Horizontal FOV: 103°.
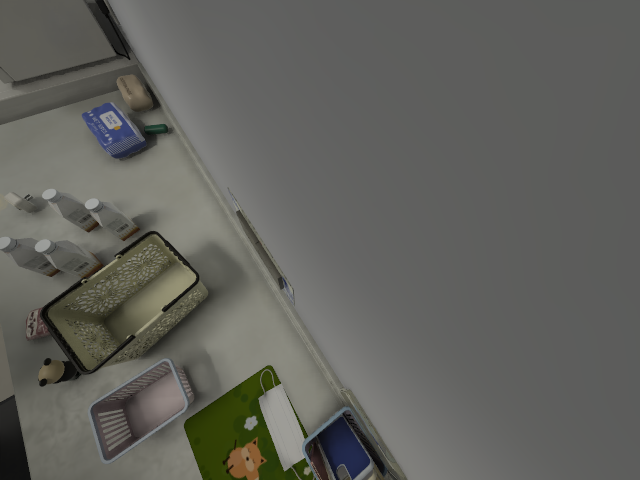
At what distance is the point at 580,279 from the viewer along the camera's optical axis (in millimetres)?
48

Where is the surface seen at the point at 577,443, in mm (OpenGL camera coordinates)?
(69, -55, -69)

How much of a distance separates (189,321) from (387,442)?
1.674 feet

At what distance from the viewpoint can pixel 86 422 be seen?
1.784ft

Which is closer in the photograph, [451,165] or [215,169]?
[451,165]

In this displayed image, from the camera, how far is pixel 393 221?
90 millimetres

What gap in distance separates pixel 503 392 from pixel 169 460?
0.706 meters

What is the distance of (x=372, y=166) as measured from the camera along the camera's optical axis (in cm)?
8.4

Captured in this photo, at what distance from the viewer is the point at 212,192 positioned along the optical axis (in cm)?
80.9

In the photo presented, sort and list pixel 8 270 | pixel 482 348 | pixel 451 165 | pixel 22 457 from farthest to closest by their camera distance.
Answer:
pixel 22 457 → pixel 8 270 → pixel 482 348 → pixel 451 165

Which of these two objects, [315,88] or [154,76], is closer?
[315,88]

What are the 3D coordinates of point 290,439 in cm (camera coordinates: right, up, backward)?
(-6.4, -43.3, -55.4)

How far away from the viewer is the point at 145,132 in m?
0.872

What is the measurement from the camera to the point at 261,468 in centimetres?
53.1

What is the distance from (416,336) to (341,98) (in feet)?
0.348

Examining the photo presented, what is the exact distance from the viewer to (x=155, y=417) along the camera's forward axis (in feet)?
1.816

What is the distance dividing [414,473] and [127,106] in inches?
51.08

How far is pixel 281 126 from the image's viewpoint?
0.132 metres

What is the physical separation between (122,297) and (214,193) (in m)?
0.372

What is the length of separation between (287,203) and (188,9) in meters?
0.139

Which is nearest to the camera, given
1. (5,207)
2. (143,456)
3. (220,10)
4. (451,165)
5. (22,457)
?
(451,165)

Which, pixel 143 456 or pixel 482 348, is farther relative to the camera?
pixel 143 456

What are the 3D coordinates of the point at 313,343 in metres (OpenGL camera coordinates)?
(-0.015, -0.236, -0.581)
